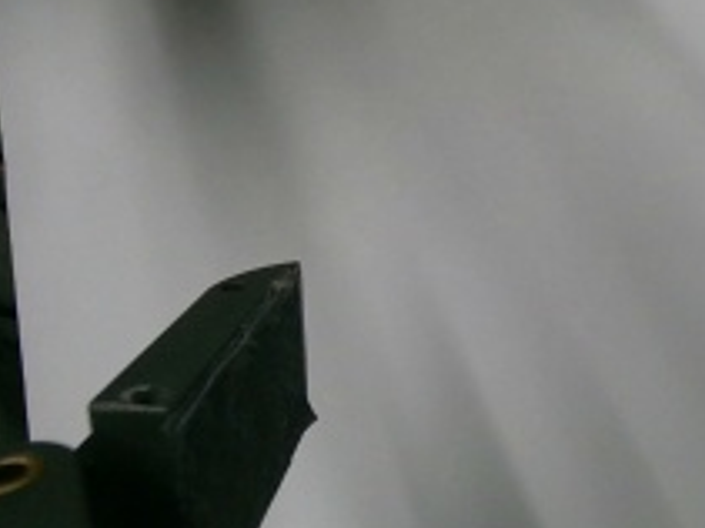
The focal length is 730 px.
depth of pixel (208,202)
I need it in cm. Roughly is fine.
20

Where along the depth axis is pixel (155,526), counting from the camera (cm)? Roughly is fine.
7

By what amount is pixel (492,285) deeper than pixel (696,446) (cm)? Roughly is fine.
3

